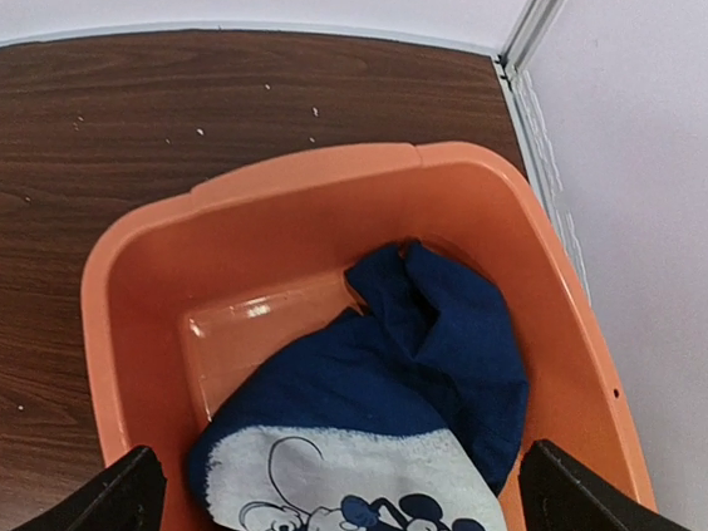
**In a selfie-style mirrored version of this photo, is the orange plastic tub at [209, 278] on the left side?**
No

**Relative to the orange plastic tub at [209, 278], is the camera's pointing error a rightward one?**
Yes

